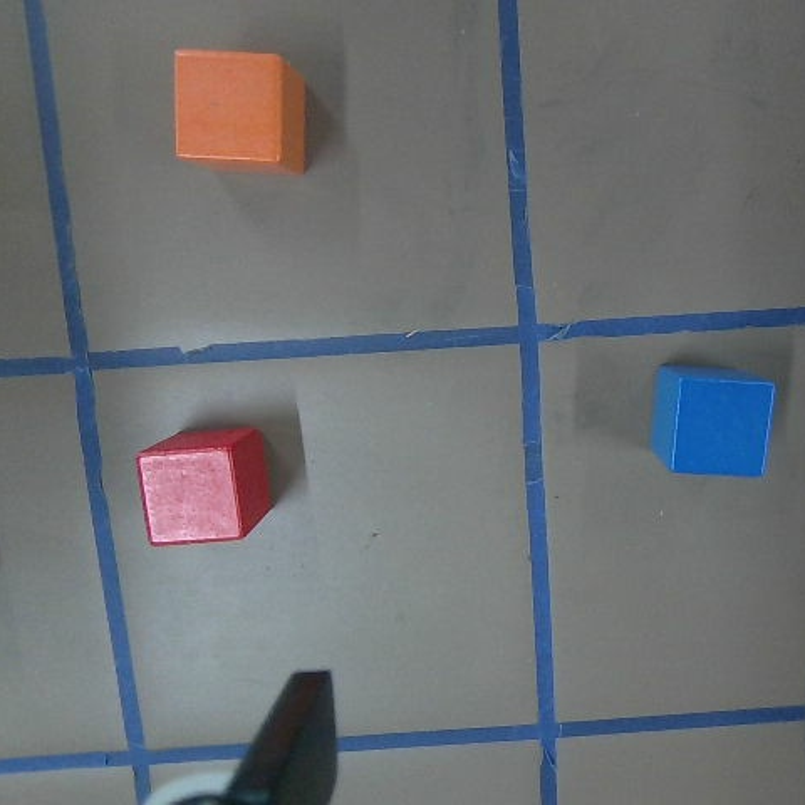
**How far in front of the tool tip does the red block at pixel [205, 482] sit along the tool axis, ignoring sideways offset? Reply in plain English.**
The red block at pixel [205, 482]: 22.6 cm.

**State the distance between the gripper fingertips and the blue block at pixel [711, 411]. Reply in plain English.**
About 24.7 cm.

**Sideways distance, fingertips to the red block at pixel [205, 482]? Reply in plain English.**
That's 16.3 cm left.

